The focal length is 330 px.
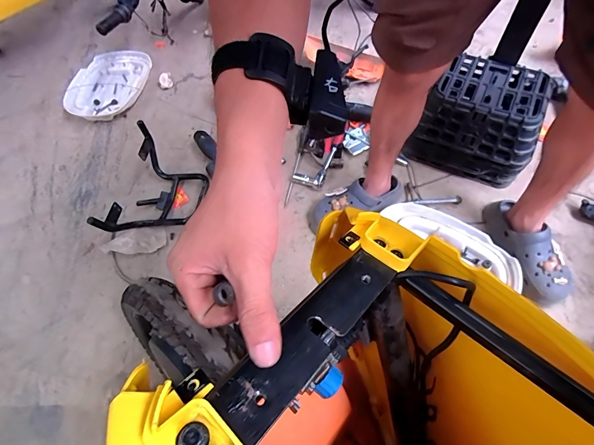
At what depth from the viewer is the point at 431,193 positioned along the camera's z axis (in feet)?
3.020

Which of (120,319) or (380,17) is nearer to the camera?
(380,17)

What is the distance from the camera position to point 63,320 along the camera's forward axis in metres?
0.813

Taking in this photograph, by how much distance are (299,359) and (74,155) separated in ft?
3.971

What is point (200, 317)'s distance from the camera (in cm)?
21.2

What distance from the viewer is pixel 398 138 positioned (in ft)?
2.345

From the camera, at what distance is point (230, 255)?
19.5 centimetres

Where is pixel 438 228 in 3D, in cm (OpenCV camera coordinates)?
(35.7, 1.4, 82.7)

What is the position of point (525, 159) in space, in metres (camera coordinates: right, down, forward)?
(0.568, -0.158, 0.814)

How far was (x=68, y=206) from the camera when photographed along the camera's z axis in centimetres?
98.6

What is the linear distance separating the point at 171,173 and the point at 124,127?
28.2cm

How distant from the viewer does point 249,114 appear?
220mm

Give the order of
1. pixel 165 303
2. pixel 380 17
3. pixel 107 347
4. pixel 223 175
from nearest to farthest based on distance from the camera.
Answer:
pixel 223 175, pixel 165 303, pixel 380 17, pixel 107 347

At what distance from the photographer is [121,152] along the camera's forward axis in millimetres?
1083

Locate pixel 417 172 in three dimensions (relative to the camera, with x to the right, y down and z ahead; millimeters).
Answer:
(349, -146, 951)

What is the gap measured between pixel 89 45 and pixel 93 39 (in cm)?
3.6

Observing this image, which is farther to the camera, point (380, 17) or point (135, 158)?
point (135, 158)

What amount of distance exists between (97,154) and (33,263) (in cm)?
39.8

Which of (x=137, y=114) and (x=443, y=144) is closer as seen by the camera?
(x=443, y=144)

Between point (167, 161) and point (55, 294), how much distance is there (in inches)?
18.72

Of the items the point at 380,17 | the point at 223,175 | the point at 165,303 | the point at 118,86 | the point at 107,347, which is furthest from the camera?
the point at 118,86

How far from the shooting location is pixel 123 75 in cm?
126.9

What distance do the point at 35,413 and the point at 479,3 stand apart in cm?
112.2
